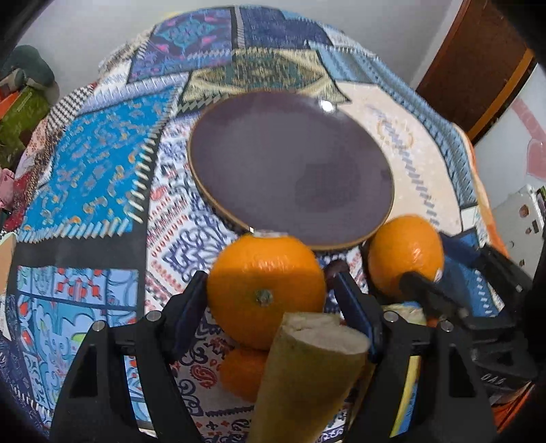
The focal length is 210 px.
**Estimate the camera's range to the large orange located at x=266, y=286.**
approximately 89 millimeters

**Kindly provide the distance between the surface at x=403, y=61 and the large orange located at x=266, y=286.**
approximately 2224 millimeters

**Checking: how far is the smaller orange fruit located at x=239, y=371 from my camera right now?**
approximately 84 millimeters

**In this picture, how far from the camera is the surface at x=445, y=147?**
approximately 209 millimeters

**What's the z-distance of the surface at x=403, y=61 from the camera?**
approximately 1231 millimeters

**Give me the depth of the empty purple plate located at x=290, y=164.**
approximately 181 millimeters

**How far does the surface at x=381, y=172 lie from the point of view of this shot?**
approximately 191 millimeters

**How far is the surface at x=389, y=247 from me, looking through this camera?**
approximately 125 millimeters

